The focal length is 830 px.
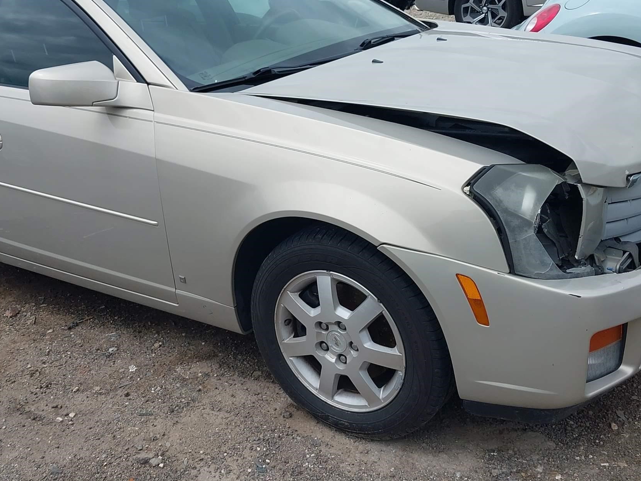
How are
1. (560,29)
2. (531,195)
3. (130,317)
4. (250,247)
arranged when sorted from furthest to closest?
(560,29), (130,317), (250,247), (531,195)

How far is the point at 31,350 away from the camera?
3732 mm

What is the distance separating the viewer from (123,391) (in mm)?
3334

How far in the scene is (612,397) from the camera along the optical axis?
9.95 feet

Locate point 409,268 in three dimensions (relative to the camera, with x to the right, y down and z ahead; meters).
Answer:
(0.26, 0.08, 2.47)

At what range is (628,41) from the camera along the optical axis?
5194 millimetres

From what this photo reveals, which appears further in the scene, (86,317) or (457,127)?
(86,317)

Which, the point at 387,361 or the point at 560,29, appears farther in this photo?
the point at 560,29

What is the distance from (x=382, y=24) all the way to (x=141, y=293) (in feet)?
5.42

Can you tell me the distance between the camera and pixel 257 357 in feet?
11.5

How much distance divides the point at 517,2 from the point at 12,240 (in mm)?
7262

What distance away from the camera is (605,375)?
2.52m

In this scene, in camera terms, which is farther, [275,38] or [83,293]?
[83,293]

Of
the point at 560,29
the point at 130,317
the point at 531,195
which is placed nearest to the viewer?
the point at 531,195

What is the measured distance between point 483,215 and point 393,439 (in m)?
0.92

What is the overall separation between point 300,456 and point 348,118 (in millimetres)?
1160

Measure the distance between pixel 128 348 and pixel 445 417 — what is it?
1.45m

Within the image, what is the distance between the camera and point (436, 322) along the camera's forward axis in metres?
2.55

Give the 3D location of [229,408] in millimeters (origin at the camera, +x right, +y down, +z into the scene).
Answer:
(-347, 638, 3166)

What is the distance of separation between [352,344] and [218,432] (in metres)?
0.66

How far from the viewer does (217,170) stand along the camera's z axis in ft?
9.31

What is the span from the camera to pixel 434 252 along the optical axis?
2423mm

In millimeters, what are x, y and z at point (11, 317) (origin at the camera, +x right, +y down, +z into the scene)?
(-1536, 383, 4067)
